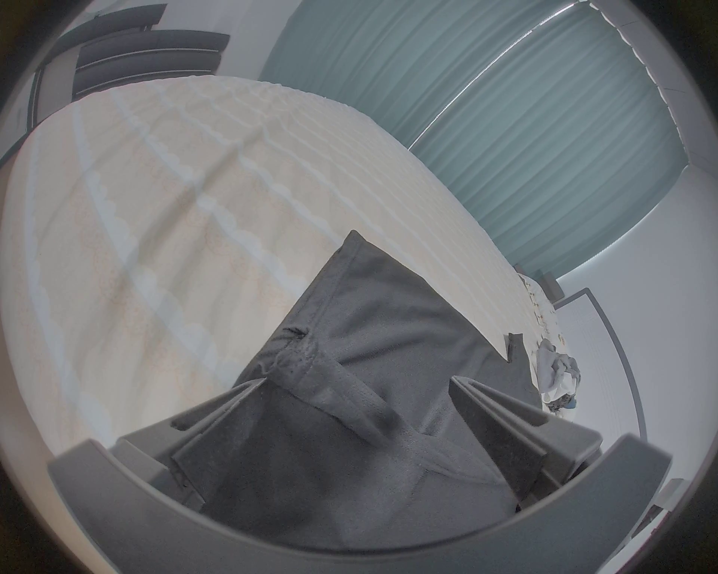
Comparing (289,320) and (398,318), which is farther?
(398,318)

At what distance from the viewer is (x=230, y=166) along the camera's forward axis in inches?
6.25

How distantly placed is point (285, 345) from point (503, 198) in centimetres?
178.6

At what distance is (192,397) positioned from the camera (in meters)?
0.07

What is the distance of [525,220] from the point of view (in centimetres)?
125.0

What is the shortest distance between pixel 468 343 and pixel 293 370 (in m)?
0.24

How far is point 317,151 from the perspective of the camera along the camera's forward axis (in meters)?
0.28

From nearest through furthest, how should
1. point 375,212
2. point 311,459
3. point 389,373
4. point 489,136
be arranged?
point 311,459
point 389,373
point 375,212
point 489,136

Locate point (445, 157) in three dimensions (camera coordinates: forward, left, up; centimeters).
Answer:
(121.6, -64.9, 97.8)

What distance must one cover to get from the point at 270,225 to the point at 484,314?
0.40m

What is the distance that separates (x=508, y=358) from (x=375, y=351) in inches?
14.71

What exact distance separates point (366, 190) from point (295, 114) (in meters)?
0.27

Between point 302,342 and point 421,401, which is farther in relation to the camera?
point 421,401

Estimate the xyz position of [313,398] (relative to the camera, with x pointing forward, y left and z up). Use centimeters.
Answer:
(10.5, 2.7, -6.6)

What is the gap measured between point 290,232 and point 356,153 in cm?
33.6

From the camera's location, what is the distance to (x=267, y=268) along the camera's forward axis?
13.8 centimetres

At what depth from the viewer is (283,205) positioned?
0.18 metres

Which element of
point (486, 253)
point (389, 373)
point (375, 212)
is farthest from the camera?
point (486, 253)

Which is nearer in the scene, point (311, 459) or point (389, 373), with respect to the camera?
point (311, 459)

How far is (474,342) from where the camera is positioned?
0.842 ft

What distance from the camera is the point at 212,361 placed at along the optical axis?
90mm

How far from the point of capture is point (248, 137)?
0.627 feet

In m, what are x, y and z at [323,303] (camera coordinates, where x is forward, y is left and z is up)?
(0.147, 0.027, -0.012)
